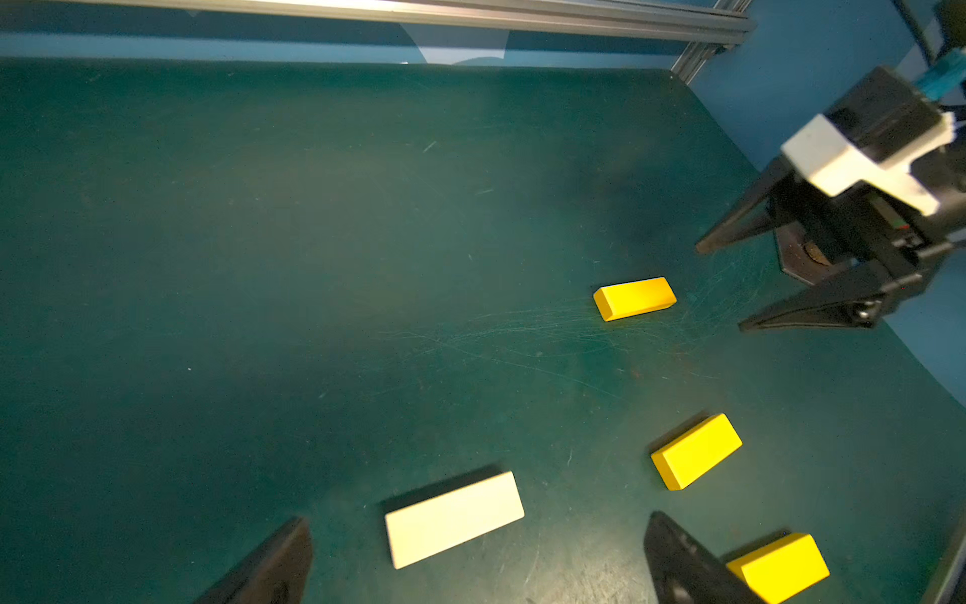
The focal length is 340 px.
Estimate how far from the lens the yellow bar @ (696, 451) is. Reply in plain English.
It's 280 mm away.

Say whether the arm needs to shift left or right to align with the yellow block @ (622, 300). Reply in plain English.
Right, judging by the image.

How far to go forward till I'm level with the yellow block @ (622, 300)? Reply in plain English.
Around 226 mm to go.

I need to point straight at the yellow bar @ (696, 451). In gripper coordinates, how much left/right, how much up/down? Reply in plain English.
Move 180 mm right and 134 mm down.

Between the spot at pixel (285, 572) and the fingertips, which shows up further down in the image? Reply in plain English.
In the image, the spot at pixel (285, 572) appears further down.

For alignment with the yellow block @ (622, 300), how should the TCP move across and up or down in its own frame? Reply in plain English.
Move 135 mm right and 46 mm down.

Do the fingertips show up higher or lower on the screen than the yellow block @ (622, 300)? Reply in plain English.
In the image, the fingertips appear lower than the yellow block @ (622, 300).

